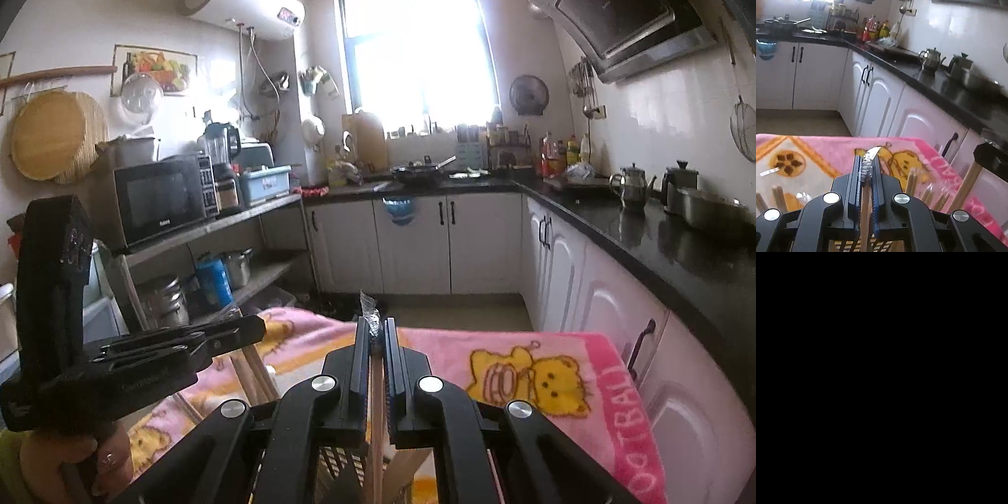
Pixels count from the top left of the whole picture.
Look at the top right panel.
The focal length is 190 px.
**Question:** From the camera, how far is the spot at pixel (843,58), in cm?
**Answer:** 147

**Question:** how far away is the spot at pixel (799,15) from the camera in this shot
I need it in cm.
**Answer:** 153

**Question:** Between the spot at pixel (953,89) and the spot at pixel (951,148), which is nearer the lens?
**Answer:** spot at pixel (951,148)

**Question:** Estimate depth: the spot at pixel (788,120). I need it in cm.
**Answer:** 144

